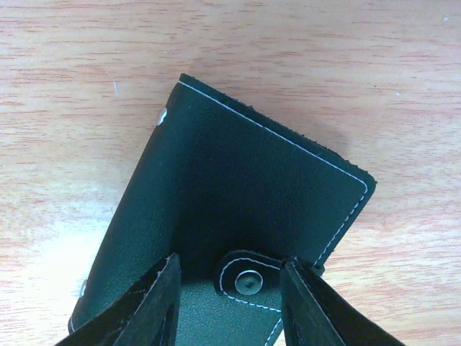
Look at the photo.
The approach depth from the fingertips to the card holder at column 238, row 180 is about 1.0 centimeters.
To center the card holder at column 238, row 180 on the tool axis, the gripper moves 0.2 centimeters to the right and 2.9 centimeters up.
